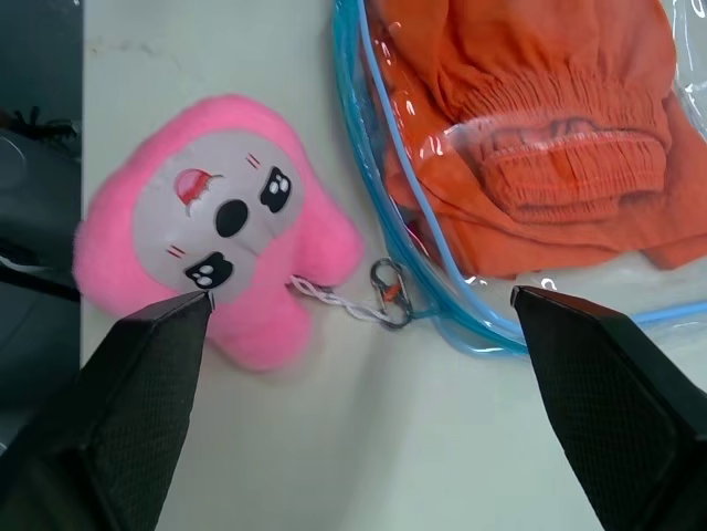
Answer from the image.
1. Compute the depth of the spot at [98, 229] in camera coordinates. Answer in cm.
13.8 centimeters.
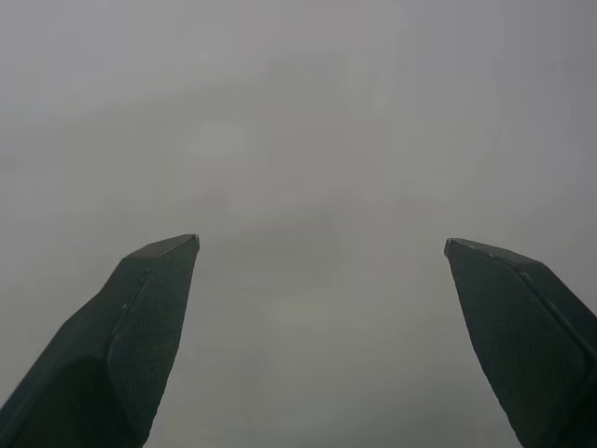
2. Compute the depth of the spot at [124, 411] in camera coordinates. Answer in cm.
6.0 centimeters.
